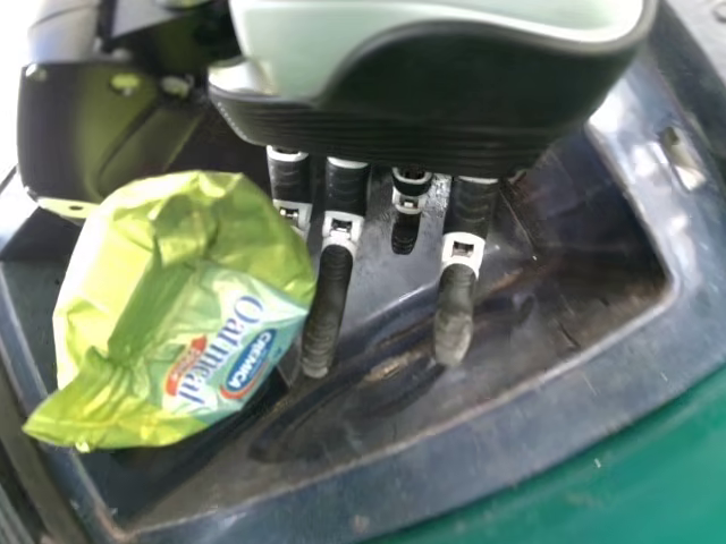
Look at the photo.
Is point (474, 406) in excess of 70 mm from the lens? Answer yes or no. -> yes
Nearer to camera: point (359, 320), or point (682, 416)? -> point (682, 416)
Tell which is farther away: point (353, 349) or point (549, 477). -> point (353, 349)
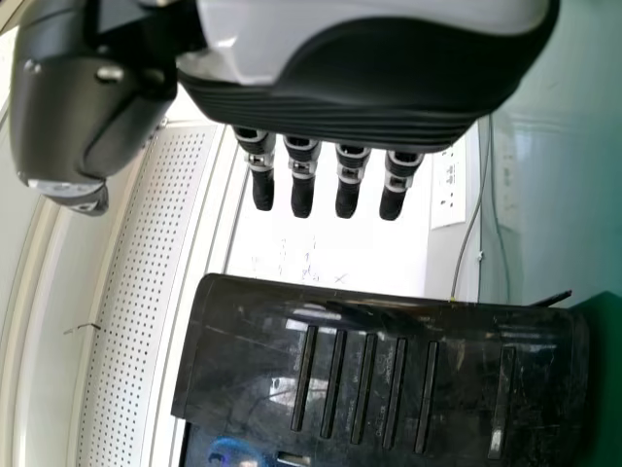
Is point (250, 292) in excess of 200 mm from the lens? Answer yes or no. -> yes
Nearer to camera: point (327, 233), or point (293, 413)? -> point (293, 413)
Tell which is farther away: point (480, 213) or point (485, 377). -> point (480, 213)
